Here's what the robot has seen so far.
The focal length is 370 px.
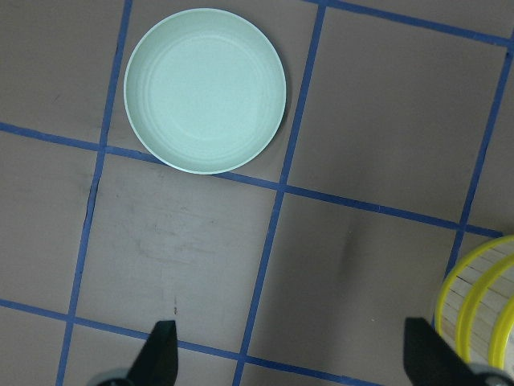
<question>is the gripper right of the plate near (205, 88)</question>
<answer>yes</answer>
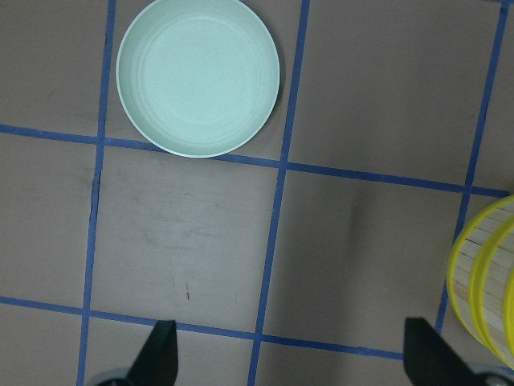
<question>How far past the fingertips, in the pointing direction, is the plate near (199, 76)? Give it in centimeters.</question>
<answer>33.4 cm</answer>
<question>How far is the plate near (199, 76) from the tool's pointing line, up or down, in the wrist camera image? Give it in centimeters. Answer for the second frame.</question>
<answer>up 17.4 cm</answer>
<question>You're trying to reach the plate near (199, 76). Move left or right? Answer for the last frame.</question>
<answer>left</answer>
